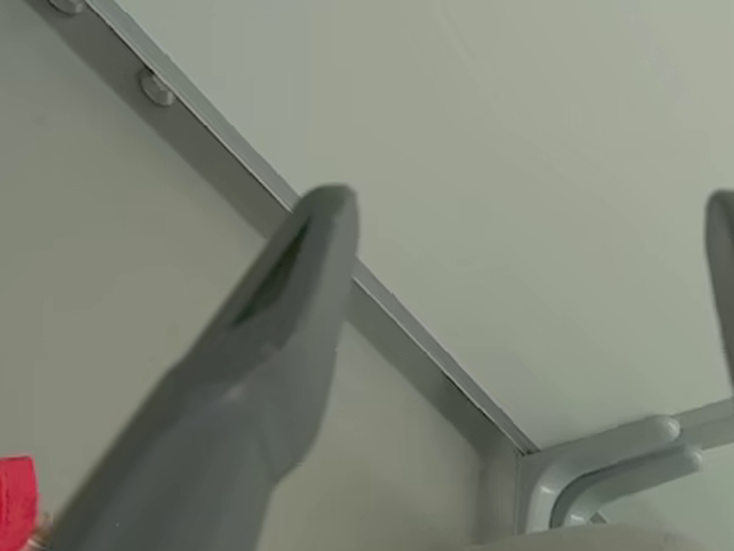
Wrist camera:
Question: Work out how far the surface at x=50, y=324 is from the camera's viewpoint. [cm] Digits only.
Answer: 64.6

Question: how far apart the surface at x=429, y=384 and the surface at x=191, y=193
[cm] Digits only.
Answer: 35.7

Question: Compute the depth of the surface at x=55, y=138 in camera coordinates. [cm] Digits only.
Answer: 69.5

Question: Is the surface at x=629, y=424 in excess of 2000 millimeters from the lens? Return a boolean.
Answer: false

